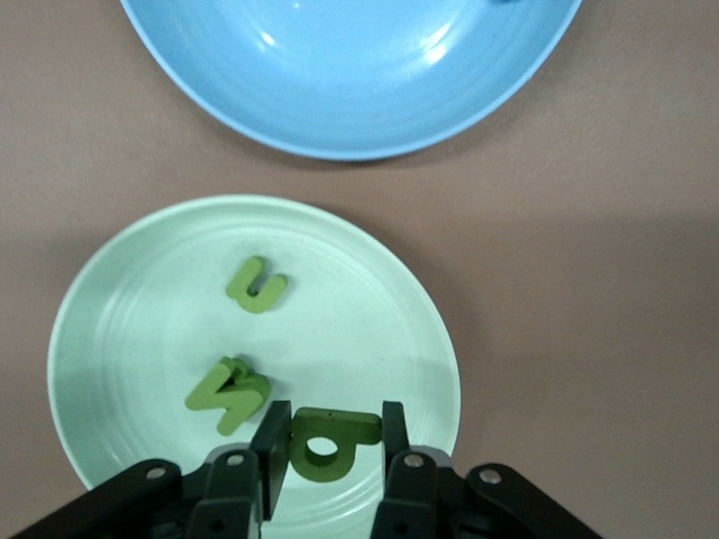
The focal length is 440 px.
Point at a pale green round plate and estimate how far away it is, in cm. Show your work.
Location: (353, 337)
Endpoints: (49, 351), (439, 315)
Span in the image = √((439 − 49)² + (351 − 315)²) = 392 px
True span ≈ 18.1 cm
Distance from the camera = focal length × true span ÷ span in the image = 440 × 18.1 ÷ 392 = 20.3 cm
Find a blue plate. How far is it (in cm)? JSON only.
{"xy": [326, 79], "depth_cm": 19.7}
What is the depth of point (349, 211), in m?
0.213
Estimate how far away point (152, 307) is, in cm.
21.7
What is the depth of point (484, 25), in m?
0.189
